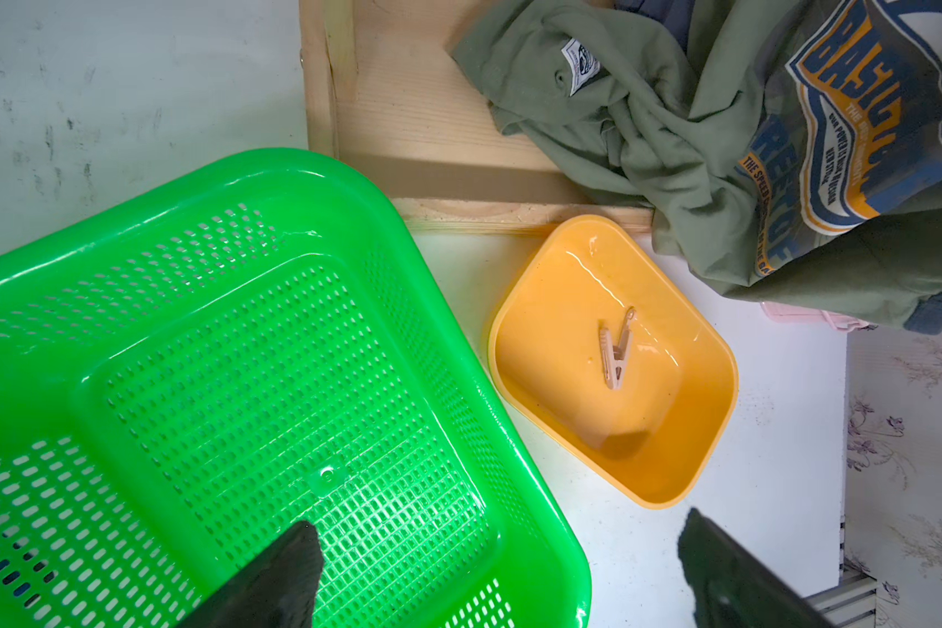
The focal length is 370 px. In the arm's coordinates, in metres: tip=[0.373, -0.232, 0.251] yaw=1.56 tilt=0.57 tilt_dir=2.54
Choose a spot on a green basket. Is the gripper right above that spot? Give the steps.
Green basket: pixel (265, 160)
Going straight down, the gripper lands at: (410, 390)
Offset right in the picture ≈ -0.083 m
Offset up in the picture ≈ 0.133 m
Picture right, in the arm's axes = (cos(yaw), sin(yaw)) = (cos(1.56), sin(1.56)) = (0.011, 1.000)
Picture up, in the arm's axes = (-sin(yaw), cos(yaw)) = (-1.000, 0.011)
Move = offset right · picture right + offset up · picture up = -0.083 · (0.011, 1.000) + 0.133 · (-1.000, 0.011) = (-0.134, -0.082) m
New position = tip + move = (0.373, -0.232) + (-0.134, -0.082) = (0.239, -0.314) m
Length of the move = √((-0.134)² + (-0.082)²) = 0.157 m
Lined up (within 0.02 m)? 0.157 ≥ 0.02, so no
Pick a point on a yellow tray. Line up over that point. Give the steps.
Yellow tray: pixel (552, 298)
Going straight down, the gripper lands at: (410, 390)
Offset right in the picture ≈ 0.133 m
Offset up in the picture ≈ 0.075 m
Picture right, in the arm's axes = (cos(yaw), sin(yaw)) = (cos(1.56), sin(1.56)) = (0.011, 1.000)
Picture up, in the arm's axes = (-sin(yaw), cos(yaw)) = (-1.000, 0.011)
Move = offset right · picture right + offset up · picture up = 0.133 · (0.011, 1.000) + 0.075 · (-1.000, 0.011) = (-0.074, 0.134) m
New position = tip + move = (0.373, -0.232) + (-0.074, 0.134) = (0.299, -0.098) m
Length of the move = √((-0.074)² + 0.134²) = 0.153 m
Lined up before the move (within 0.02 m)? 0.153 ≥ 0.02, so no
